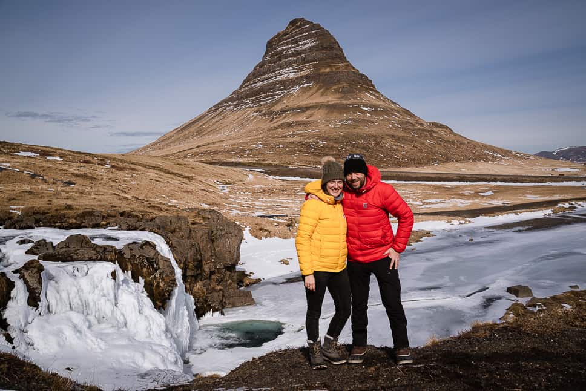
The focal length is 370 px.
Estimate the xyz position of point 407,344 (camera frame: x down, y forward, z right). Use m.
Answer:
(2.58, 6.39, 1.98)

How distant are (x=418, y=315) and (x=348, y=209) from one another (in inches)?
330

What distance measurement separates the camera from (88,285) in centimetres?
884

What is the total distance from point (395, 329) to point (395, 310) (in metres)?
0.33

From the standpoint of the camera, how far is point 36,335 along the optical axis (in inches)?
279

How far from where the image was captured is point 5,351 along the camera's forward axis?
6125mm

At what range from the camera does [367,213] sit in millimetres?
6203

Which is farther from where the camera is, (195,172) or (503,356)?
(195,172)

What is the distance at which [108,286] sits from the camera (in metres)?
9.15

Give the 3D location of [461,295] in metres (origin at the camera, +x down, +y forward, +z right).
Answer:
(4.22, 15.55, 7.09)

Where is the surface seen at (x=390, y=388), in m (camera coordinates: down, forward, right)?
(2.84, 5.43, 1.43)

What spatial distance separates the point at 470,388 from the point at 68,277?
28.1 ft

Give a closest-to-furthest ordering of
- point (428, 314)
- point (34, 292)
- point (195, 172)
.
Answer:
point (34, 292) → point (428, 314) → point (195, 172)

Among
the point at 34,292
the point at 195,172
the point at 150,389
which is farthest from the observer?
the point at 195,172

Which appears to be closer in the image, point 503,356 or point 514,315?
point 503,356

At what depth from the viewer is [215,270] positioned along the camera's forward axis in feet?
53.6

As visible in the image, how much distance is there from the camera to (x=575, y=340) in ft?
22.1

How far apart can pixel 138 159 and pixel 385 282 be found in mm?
59141

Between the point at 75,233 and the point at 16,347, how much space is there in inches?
298

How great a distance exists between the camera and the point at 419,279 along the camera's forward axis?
18.9 metres

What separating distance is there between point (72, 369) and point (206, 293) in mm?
8124

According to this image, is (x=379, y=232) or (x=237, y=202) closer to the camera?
(x=379, y=232)

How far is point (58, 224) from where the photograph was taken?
1462cm
